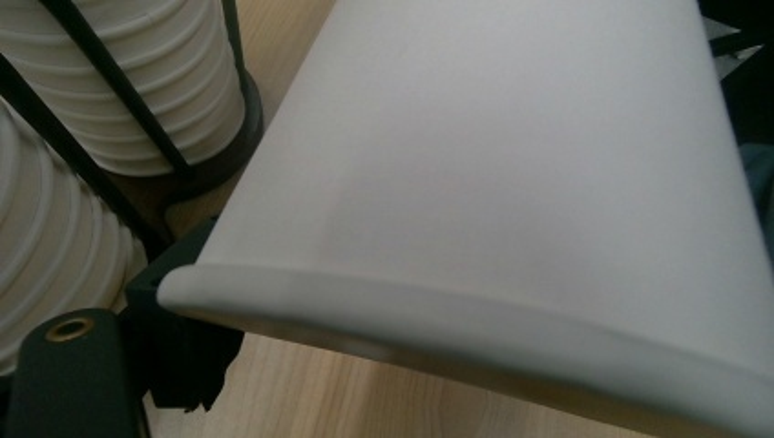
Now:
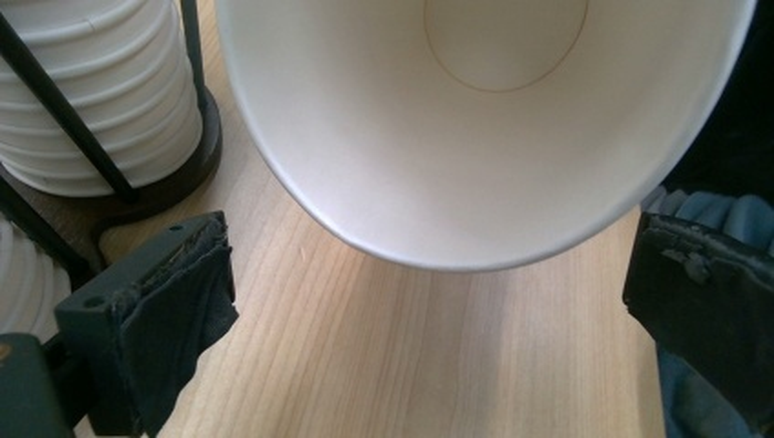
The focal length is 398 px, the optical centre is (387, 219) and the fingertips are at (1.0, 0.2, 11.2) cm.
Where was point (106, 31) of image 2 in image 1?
[162, 23]
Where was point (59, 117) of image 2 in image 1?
[128, 104]
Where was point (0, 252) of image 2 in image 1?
[95, 222]
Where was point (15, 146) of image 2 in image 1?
[91, 133]
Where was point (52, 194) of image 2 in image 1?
[121, 175]
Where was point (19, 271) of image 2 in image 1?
[108, 238]
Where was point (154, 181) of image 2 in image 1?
[207, 159]
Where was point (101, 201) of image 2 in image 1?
[163, 180]
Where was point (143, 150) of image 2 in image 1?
[196, 131]
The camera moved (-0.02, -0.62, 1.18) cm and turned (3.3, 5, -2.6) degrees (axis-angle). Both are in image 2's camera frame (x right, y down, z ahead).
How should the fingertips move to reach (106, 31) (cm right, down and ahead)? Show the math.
In image 1: (162, 23)
Lens distortion: small
With the camera's turn undone = (162, 23) rotated by (-3.3, -5, 2.6) degrees = (130, 30)
Parallax in x = 130 - 106 = 24 px
Pixels from centre = 130 - 387 = -257 px
Depth = (focal length × move right - pixels from centre × move ahead) / parallax = (398 × (-0.02) - (-257) × 1.18) / 24 = (-7.96 - (-303.26)) / 24 = 295.3 / 24 = 12.3 cm
Right of the camera = (x - centre x) × depth / focal length = (106 - 387) × 12.3 / 398 = -8.7 cm
Down from the camera = (y - centre y) × depth / focal length = (31 - 219) × 12.3 / 398 = -5.8 cm
From the fingertips = (right, down, depth) - fingertips = (-8.7, -5.8, 12.3) - (1.0, 0.2, 11.2) = (-9.7, -6.0, 1.1) cm
If I closed now, would that point be between the fingertips? no
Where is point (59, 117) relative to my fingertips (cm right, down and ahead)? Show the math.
In image 1: (128, 104)
Lens distortion: small
With the camera's turn undone = (128, 104) rotated by (-3.3, -5, 2.6) degrees = (86, 109)
Parallax in x = 86 - 59 = 27 px
Pixels from centre = 86 - 387 = -301 px
Depth = (focal length × move right - pixels from centre × move ahead) / parallax = (398 × (-0.02) - (-301) × 1.18) / 27 = (-7.96 - (-355.18)) / 27 = 347.22 / 27 = 12.9 cm
Right of the camera ≈ -10.8 cm
Down from the camera ≈ -3.3 cm
From the fingertips = (right, down, depth) - fingertips = (-10.8, -3.3, 12.9) - (1.0, 0.2, 11.2) = (-11.8, -3.5, 1.7) cm
If I closed now, would that point be between the fingertips? no
